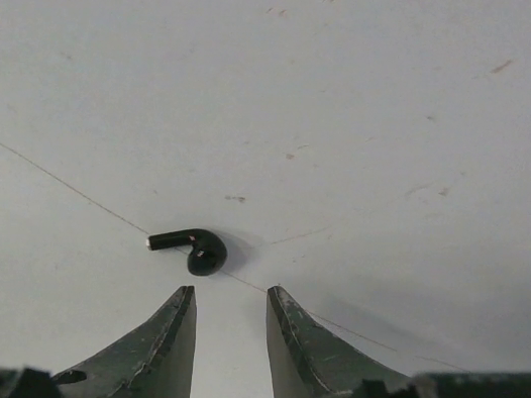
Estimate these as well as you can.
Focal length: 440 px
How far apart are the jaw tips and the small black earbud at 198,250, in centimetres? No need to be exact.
3 cm
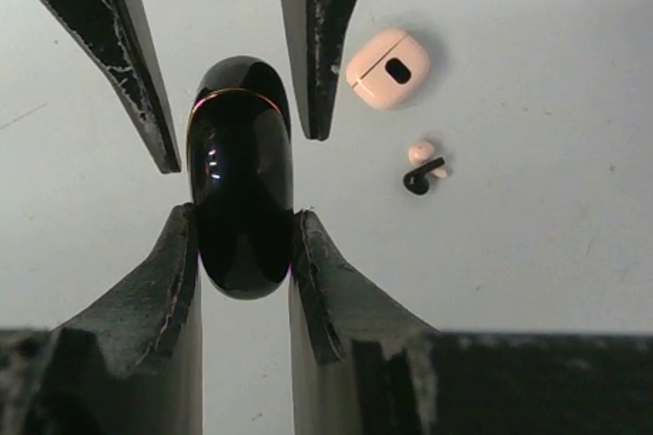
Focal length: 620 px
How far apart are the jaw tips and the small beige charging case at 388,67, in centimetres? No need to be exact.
28 cm
